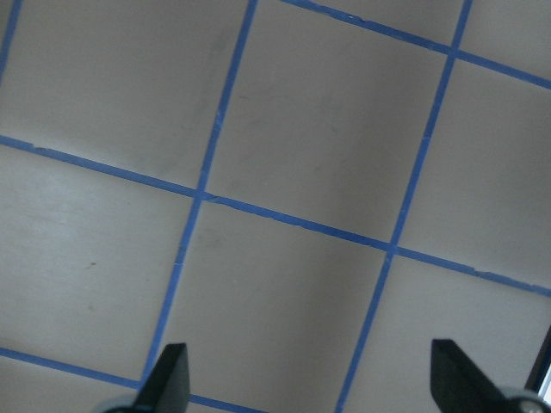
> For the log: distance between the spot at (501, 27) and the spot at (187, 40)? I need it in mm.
That's roughly 360 mm.
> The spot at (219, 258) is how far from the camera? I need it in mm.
Depth: 468 mm.
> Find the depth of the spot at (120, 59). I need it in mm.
Around 440 mm.
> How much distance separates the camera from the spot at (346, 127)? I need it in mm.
462 mm, roughly.
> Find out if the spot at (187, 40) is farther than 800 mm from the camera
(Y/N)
N
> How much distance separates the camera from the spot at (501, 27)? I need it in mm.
It's 461 mm away.
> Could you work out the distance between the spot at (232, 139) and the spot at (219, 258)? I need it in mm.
About 139 mm apart.
